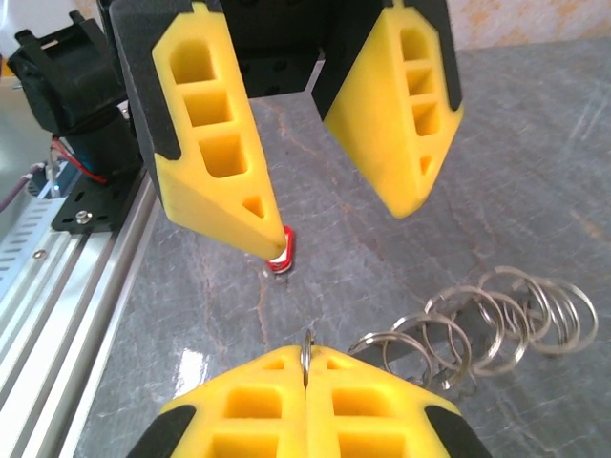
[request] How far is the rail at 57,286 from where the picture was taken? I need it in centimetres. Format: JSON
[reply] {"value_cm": 32.1}
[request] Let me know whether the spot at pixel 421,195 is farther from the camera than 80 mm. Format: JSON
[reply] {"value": true}
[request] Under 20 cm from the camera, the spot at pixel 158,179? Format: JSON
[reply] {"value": true}
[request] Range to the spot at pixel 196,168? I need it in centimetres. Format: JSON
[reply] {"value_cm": 9.0}
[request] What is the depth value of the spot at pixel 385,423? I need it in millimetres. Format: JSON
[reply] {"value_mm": 59}
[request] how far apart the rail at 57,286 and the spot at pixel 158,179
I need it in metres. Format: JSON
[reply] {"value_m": 0.299}
